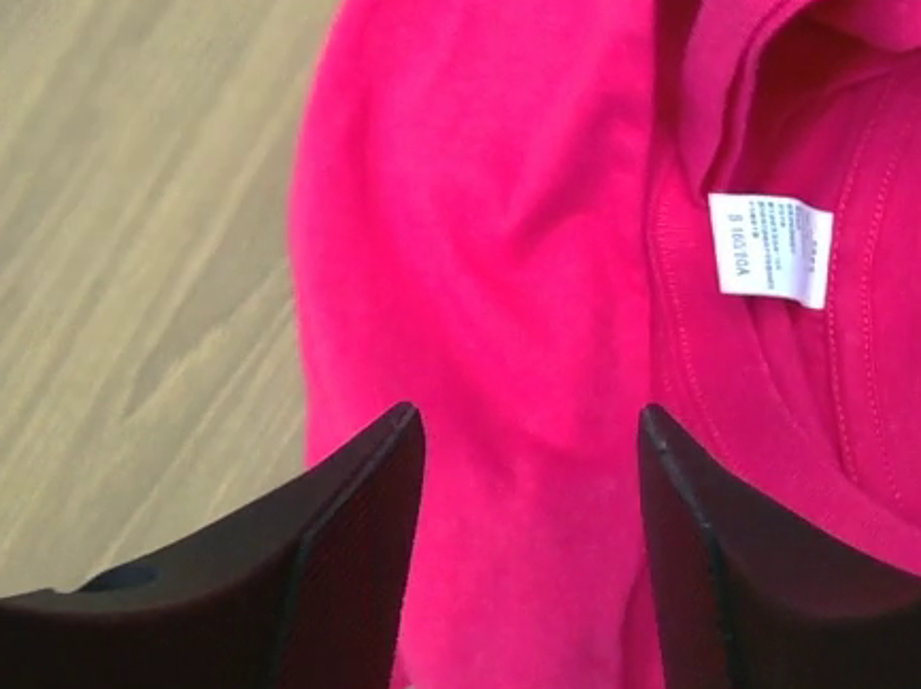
- Would a small leftward shift of the gripper, as seen by the wrist camera, take it away from or toward the white tag near 775,239?
= away from
- Suppose a hand presses on the camera-view left side of the white tag near 775,239 and shoves it sideways; will the white tag near 775,239 go away from the gripper or toward the gripper?
= away from the gripper
- Taking x to grow rightward, would the offset dx = x_object - x_centre for the cloth near 628,9 be positive or negative?
= positive
